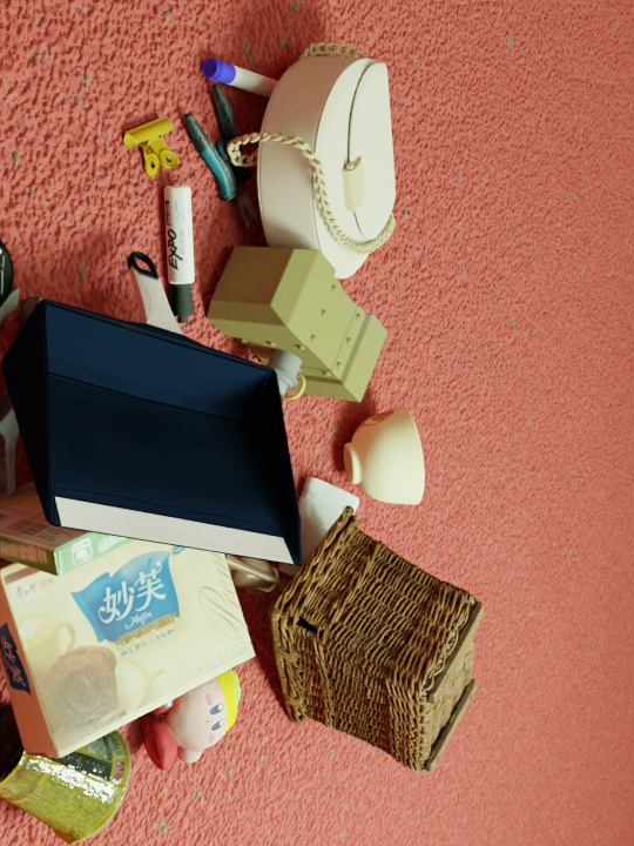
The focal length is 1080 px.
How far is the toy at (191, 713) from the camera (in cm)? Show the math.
Edges: (143, 745), (241, 690)
True size parallel to the image plane ~ 11.3 cm
Size in the image = sqrt((241 - 143)**2 + (745 - 690)**2) = 112 px
Depth = focal length * true size / size in the image = 1080 * 11.3 / 112 = 109.0 cm
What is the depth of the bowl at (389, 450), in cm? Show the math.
Edges: (399, 407), (399, 504)
True size parallel to the image plane ~ 11.5 cm
Size in the image = 504 - 407 = 97 px
Depth = focal length * true size / size in the image = 1080 * 11.5 / 97 = 128.0 cm
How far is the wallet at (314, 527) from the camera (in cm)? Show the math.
Edges: (322, 479), (292, 575)
True size parallel to the image plane ~ 11.5 cm
Size in the image = sqrt((322 - 292)**2 + (575 - 479)**2) = 101 px
Depth = focal length * true size / size in the image = 1080 * 11.5 / 101 = 123.0 cm
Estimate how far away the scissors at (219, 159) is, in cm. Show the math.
Edges: (210, 88), (258, 225)
True size parallel to the image plane ~ 14.0 cm
Size in the image = sqrt((258 - 210)**2 + (225 - 88)**2) = 145 px
Depth = focal length * true size / size in the image = 1080 * 14.0 / 145 = 104.3 cm
